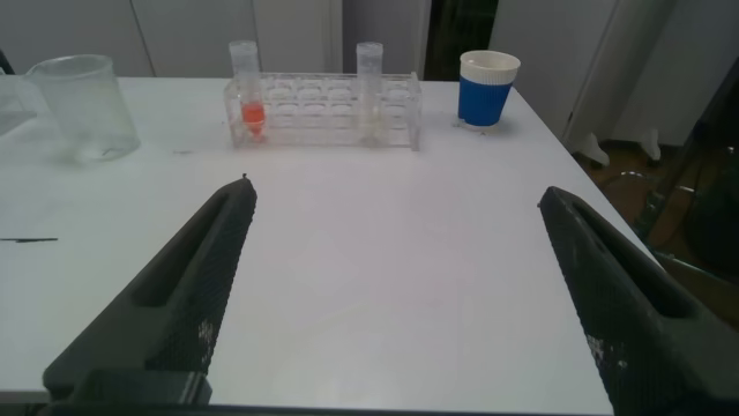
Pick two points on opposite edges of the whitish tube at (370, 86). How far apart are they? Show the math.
Actual span ≈ 12.5 cm
Edges: (369, 42), (372, 145)
Span in the image = √((372 − 369)² + (145 − 42)²) = 103 px
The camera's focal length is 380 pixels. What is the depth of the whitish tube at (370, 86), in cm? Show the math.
Distance from the camera = focal length × actual span ÷ span in the image = 380 × 12.5 ÷ 103 = 46.1 cm
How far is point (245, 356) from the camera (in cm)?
26.4
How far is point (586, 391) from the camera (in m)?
0.248
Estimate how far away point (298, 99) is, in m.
0.488
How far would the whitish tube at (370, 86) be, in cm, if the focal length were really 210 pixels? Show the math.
Distance from the camera = focal length × actual span ÷ span in the image = 210 × 12.5 ÷ 103 = 25.5 cm
